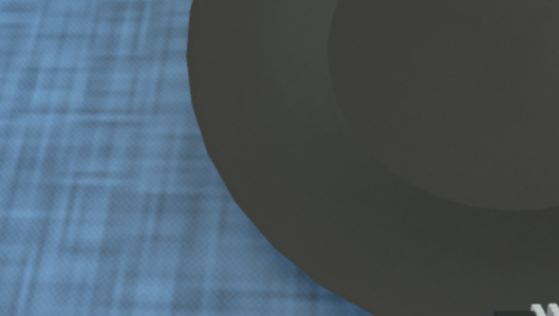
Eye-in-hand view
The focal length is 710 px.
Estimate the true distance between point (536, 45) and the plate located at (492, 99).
Straight line: 25 mm.
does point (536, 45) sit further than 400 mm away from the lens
No
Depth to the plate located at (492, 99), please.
It's about 223 mm away.
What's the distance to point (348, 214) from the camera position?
That's 207 mm.
